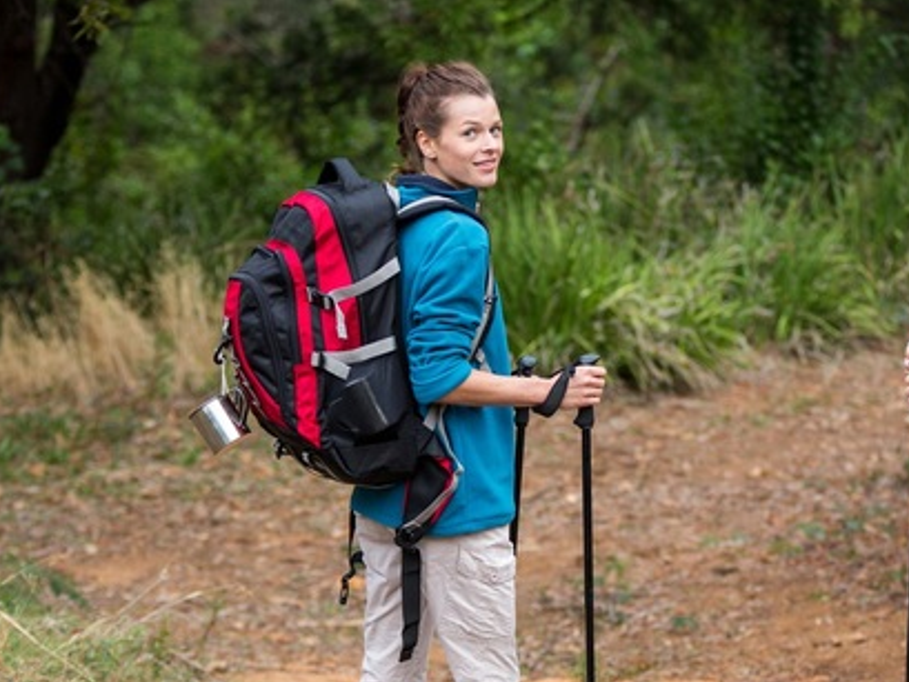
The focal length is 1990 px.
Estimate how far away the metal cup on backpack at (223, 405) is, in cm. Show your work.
Edge pixels: (221, 352), (243, 437)
Physical size ~ 20.6 cm
Size in the image = sqrt((243 - 221)**2 + (437 - 352)**2) = 88 px
Distance = focal length * physical size / size in the image = 1990 * 20.6 / 88 = 465.8 cm
